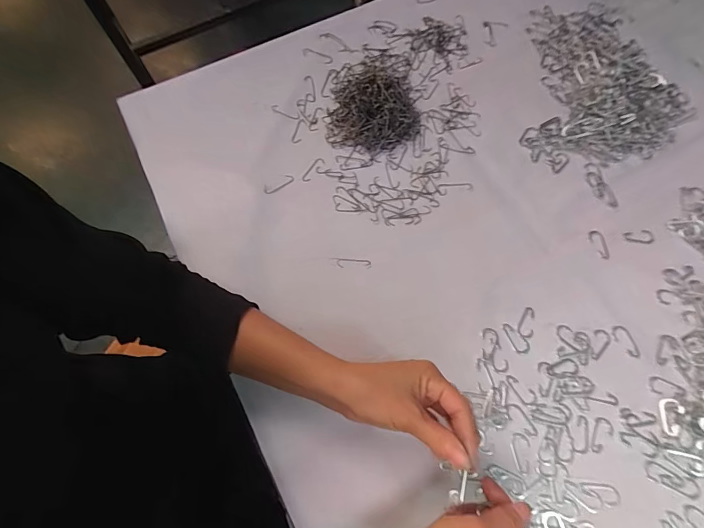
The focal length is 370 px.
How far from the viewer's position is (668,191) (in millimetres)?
472

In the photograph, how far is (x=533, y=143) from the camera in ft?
1.64

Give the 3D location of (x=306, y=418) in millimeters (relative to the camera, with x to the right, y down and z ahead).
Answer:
(-46, 155, 373)

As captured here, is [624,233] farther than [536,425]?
Yes

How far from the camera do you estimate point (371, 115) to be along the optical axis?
1.590 feet

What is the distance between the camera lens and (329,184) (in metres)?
0.48

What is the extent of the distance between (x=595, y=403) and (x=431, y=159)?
334mm

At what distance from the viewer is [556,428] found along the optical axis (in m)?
0.38

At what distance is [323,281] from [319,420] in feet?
0.50

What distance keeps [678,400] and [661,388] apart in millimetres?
18

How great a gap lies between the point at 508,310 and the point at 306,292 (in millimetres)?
231

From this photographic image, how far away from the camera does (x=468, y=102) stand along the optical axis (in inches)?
20.63

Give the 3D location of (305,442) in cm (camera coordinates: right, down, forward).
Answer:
(-4.6, 17.6, 36.8)

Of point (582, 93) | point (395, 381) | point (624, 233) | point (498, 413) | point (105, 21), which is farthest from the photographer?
point (105, 21)

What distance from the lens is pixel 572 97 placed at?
0.53m

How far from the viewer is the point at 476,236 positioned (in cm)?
44.5

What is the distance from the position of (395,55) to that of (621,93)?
31.3 centimetres

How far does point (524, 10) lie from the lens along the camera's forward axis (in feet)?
1.95

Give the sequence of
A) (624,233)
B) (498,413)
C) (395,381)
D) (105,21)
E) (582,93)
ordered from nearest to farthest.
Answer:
(395,381) < (498,413) < (624,233) < (582,93) < (105,21)

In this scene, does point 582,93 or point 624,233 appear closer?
point 624,233

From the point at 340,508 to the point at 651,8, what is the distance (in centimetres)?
83.7

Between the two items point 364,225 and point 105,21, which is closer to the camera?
point 364,225

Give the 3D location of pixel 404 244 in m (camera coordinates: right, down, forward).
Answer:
(0.063, -0.024, 0.444)
